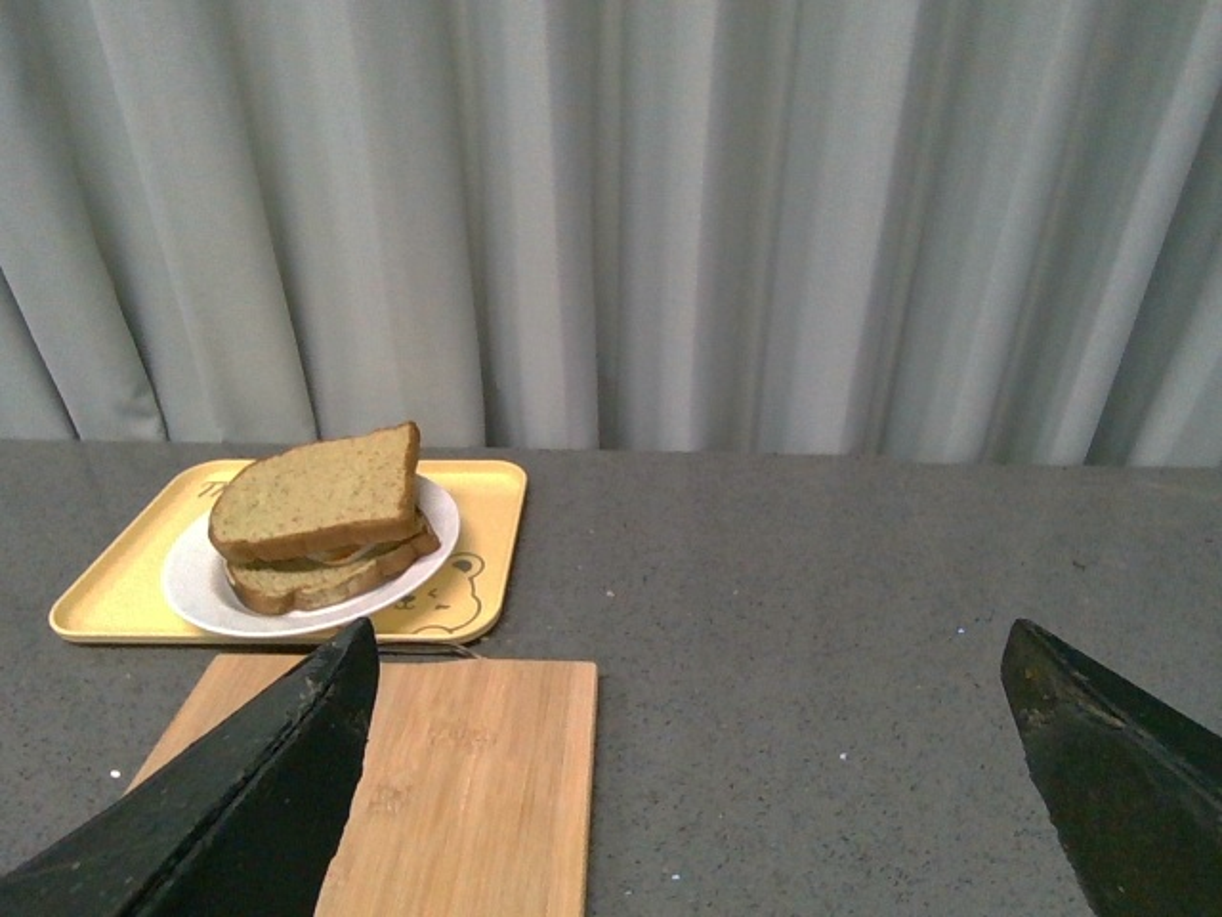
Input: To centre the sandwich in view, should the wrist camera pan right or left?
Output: left
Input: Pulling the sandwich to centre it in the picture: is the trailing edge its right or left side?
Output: left
